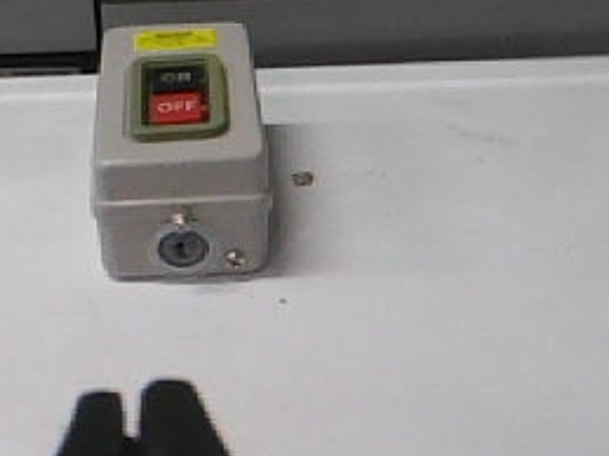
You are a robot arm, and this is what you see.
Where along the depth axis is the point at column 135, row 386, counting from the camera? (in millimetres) ~353 mm.
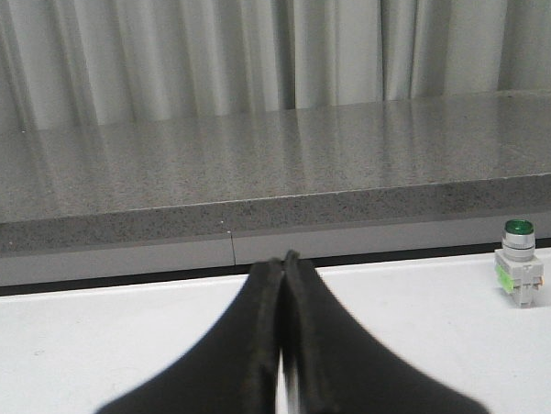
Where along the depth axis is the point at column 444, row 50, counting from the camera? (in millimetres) ~1111 mm.
